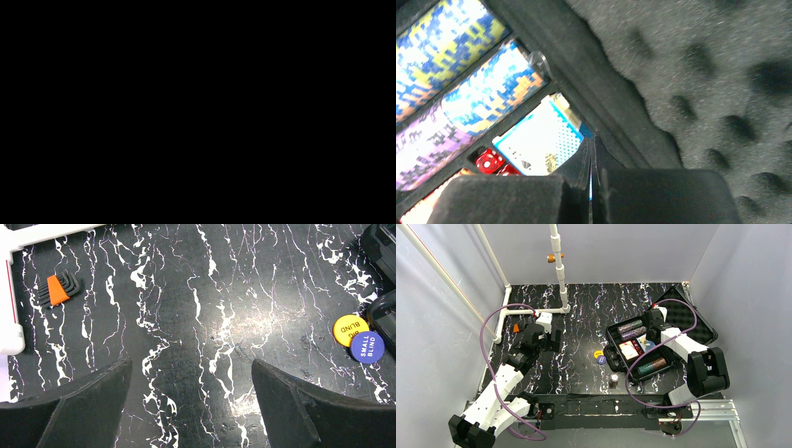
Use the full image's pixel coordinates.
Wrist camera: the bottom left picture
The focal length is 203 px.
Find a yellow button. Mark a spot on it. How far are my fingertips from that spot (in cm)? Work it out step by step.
Where the fingertips would meet: pixel (191, 361), depth ≈ 14.9 cm
Yellow button: pixel (348, 329), depth ≈ 29.9 cm
Forward = object depth − fingertip depth = 29.9 − 14.9 = 15.0 cm
Right of the fingertips ≈ 23.3 cm
Down from the fingertips ≈ -3.1 cm
Distance = √(forward² + right² + down²) = √(15.0² + 23.3² + (-3.1)²) = 27.9 cm
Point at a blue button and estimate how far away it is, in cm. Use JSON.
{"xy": [367, 346], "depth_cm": 29.0}
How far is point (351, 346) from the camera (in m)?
0.292
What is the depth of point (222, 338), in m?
0.320
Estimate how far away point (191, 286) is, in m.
0.333
